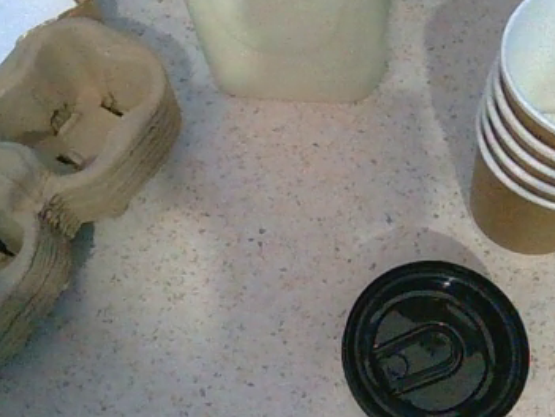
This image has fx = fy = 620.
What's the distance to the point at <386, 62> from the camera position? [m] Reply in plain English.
Relative to the camera, the point at <386, 62> sits at a depth of 0.437 meters.
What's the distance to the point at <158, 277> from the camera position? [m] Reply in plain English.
The range from the camera to the point at <158, 277> is 0.382 meters.
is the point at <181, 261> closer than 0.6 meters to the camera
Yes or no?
Yes
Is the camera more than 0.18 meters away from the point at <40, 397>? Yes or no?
Yes
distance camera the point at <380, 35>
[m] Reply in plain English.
The point at <380, 35> lies at roughly 0.380 meters from the camera.
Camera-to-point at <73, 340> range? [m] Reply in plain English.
From the viewpoint of this photo, the point at <73, 340> is 0.368 meters away.
